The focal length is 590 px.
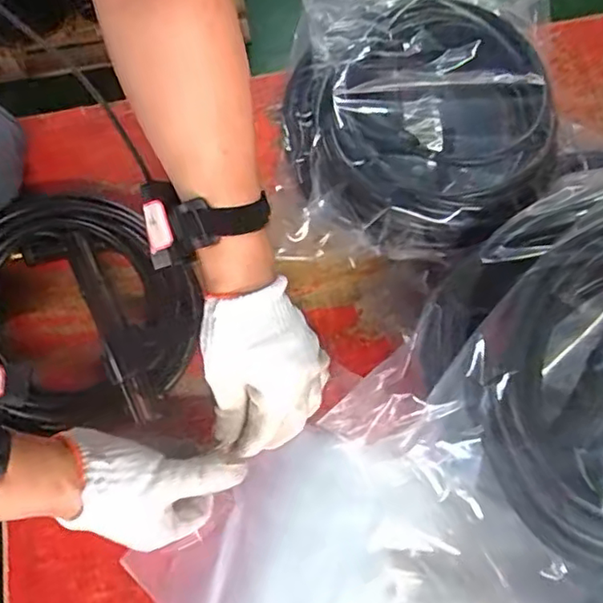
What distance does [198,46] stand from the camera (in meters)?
0.398

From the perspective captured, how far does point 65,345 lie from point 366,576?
13.92 inches

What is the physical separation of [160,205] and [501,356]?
0.284 meters

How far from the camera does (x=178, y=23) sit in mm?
392

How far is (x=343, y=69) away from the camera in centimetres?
55.2

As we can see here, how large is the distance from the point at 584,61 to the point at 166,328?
0.551 meters

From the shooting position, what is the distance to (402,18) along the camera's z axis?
22.23 inches

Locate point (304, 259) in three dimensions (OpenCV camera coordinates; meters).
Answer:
(0.003, -0.042, 0.590)

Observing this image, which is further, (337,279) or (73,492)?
(337,279)

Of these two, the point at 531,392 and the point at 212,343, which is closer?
the point at 531,392

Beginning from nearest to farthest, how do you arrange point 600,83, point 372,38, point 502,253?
point 502,253
point 372,38
point 600,83

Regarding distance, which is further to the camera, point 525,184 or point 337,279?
point 337,279

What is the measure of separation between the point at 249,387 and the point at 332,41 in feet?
1.144

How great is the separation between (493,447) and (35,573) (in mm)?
402

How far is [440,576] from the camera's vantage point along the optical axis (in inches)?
19.24

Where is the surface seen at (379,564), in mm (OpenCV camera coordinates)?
(68, 227, 515)

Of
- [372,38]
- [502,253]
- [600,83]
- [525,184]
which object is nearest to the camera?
[502,253]

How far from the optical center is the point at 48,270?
23.63 inches

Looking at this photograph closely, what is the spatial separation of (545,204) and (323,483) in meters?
0.310

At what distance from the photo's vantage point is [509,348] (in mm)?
402

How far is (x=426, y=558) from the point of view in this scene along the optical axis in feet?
1.636

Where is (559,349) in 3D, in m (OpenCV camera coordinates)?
(0.199, 0.037, 0.453)

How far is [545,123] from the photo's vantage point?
0.528 meters
